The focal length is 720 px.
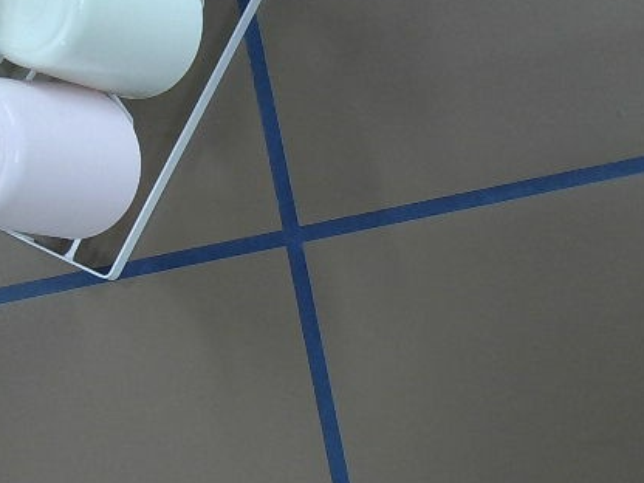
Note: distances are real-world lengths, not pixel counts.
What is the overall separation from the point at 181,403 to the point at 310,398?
7.7 centimetres

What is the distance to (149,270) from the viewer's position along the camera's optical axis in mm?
439

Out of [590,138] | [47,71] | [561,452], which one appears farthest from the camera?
[590,138]

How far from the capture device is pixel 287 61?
1.496ft

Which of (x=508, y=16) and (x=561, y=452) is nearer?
(x=561, y=452)

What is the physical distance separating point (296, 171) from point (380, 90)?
7.1 cm

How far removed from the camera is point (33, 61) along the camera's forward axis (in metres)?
0.301

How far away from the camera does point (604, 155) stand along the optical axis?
439mm

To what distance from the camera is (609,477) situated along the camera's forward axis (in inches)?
16.12

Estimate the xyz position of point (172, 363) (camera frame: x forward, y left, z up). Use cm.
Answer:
(42.9, 9.0, -7.3)

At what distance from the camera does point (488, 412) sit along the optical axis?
1.370 ft

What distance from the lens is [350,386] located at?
0.423 metres

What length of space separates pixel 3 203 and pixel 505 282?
0.278 metres

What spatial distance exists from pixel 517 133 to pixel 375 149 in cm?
8.6

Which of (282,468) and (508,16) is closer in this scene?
(282,468)

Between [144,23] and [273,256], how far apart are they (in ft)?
0.532

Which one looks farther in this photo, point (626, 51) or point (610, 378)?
point (626, 51)

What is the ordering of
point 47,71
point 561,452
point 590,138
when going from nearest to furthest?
point 47,71
point 561,452
point 590,138

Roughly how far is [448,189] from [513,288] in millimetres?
71

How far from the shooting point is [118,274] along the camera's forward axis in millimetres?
435

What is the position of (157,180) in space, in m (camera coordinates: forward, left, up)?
(0.445, 0.101, 0.037)

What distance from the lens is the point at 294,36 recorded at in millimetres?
458

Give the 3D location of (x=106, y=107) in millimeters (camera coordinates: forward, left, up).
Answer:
(341, 101, 63)
